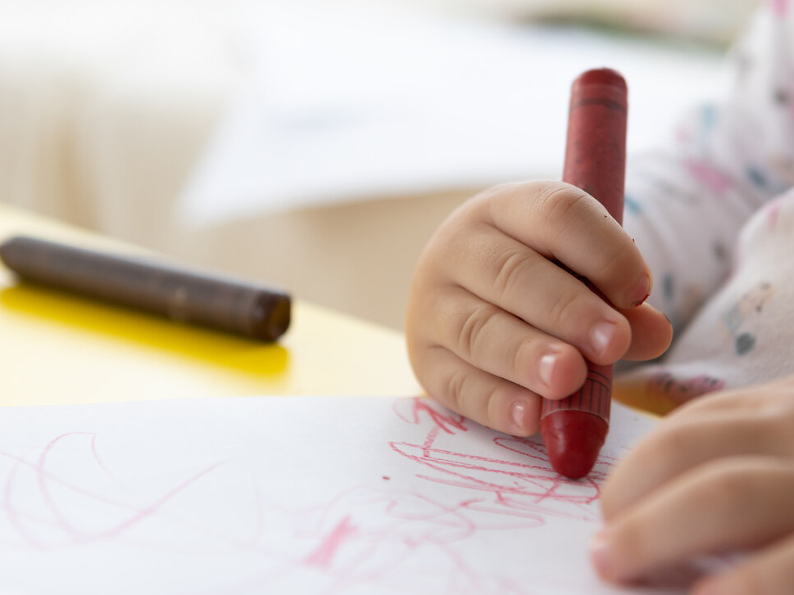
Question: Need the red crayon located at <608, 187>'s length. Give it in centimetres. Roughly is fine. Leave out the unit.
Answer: 10

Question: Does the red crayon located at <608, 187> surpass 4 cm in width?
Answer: nope

